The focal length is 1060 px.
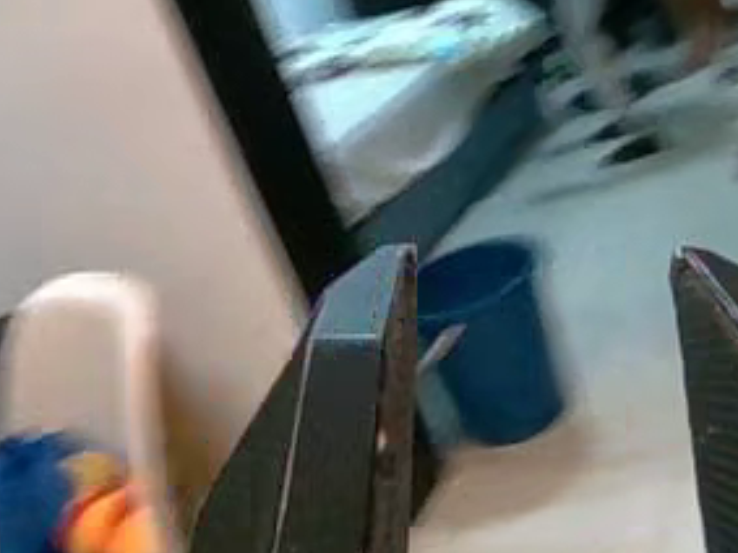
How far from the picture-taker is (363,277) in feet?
0.393

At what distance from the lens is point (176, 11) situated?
1059 millimetres

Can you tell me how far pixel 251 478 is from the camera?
7.9 centimetres

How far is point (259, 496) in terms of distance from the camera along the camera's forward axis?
0.077 meters

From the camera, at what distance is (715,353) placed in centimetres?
9.0

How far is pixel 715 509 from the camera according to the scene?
9.0 cm
